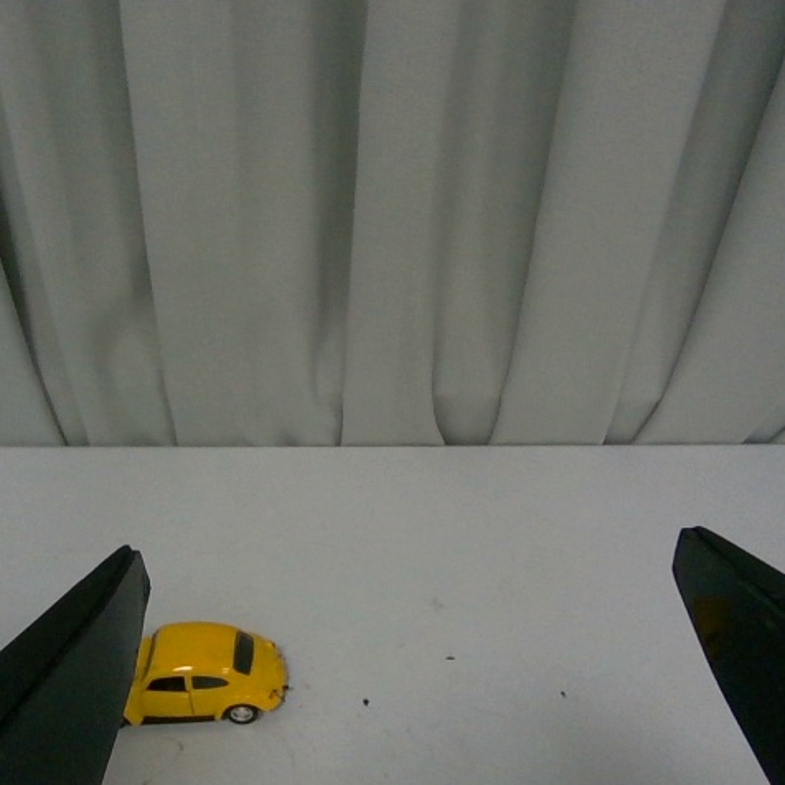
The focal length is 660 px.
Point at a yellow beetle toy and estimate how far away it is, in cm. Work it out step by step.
Position in the image: (205, 670)
Edges: (204, 622), (206, 719)
Size in the image = sqrt((206 - 204)**2 + (719 - 622)**2) = 97 px
Physical size ~ 4.9 cm
Depth = focal length * physical size / size in the image = 660 * 4.9 / 97 = 33.3 cm
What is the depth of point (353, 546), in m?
0.47
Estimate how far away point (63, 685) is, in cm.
8.0
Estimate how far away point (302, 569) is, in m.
0.45
